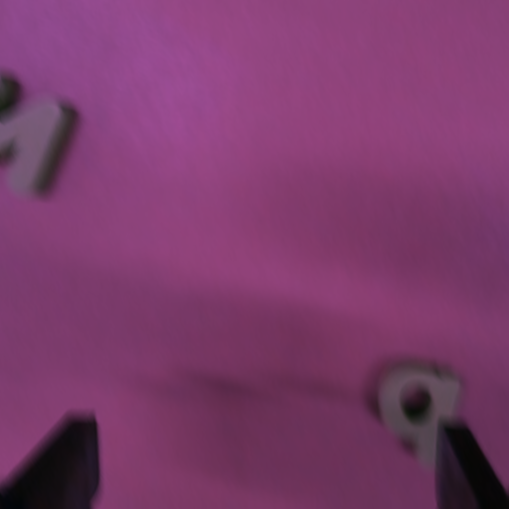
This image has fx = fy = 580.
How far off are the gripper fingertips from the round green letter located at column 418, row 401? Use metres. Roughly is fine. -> The gap from the gripper tips to the round green letter located at column 418, row 401 is around 0.05 m.
